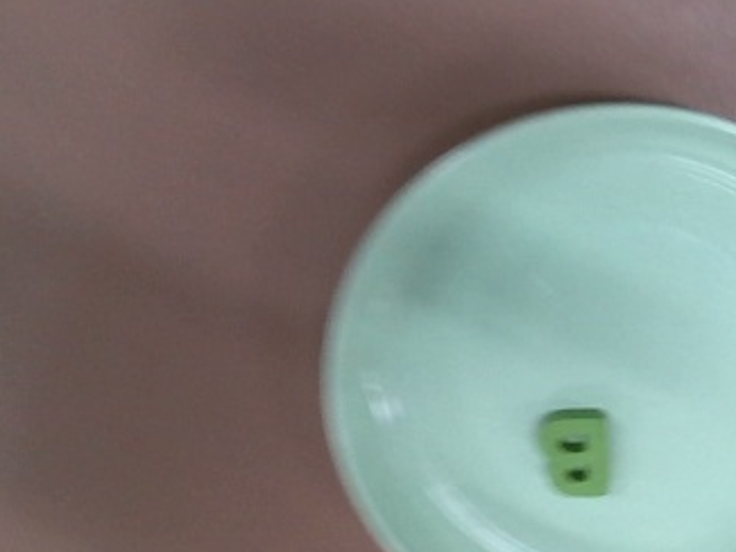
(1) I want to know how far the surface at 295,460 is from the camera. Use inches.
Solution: That's 13.5 inches.
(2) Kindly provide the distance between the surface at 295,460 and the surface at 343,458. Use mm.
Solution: 40 millimeters or so.
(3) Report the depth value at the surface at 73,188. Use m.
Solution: Looks like 0.339 meters.
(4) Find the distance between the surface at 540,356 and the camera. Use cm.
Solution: It's roughly 29.9 centimeters from the lens.
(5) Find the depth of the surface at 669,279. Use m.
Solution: It's 0.279 meters away.
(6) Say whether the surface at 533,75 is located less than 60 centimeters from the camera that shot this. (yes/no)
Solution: yes
